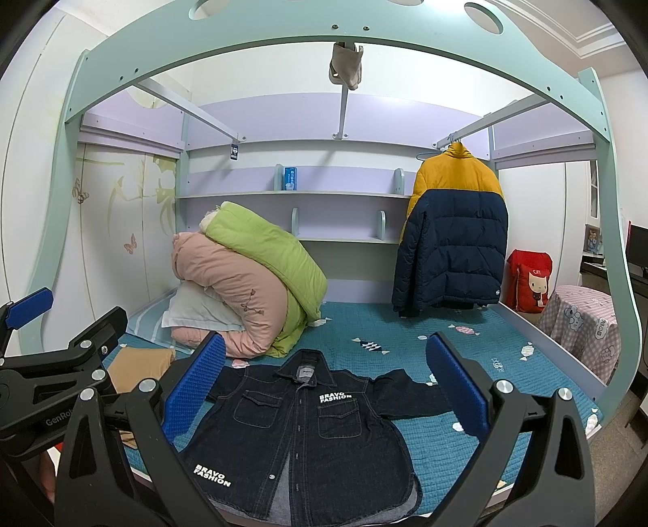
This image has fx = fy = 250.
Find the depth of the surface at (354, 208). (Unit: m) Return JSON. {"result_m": 1.297}
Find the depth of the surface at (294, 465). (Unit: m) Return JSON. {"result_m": 0.438}
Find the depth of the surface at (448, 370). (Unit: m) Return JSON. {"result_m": 0.088}
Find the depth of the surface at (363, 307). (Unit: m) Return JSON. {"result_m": 1.359}
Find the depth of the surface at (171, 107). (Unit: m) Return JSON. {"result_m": 1.003}
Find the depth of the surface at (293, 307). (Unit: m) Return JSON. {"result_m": 0.959}
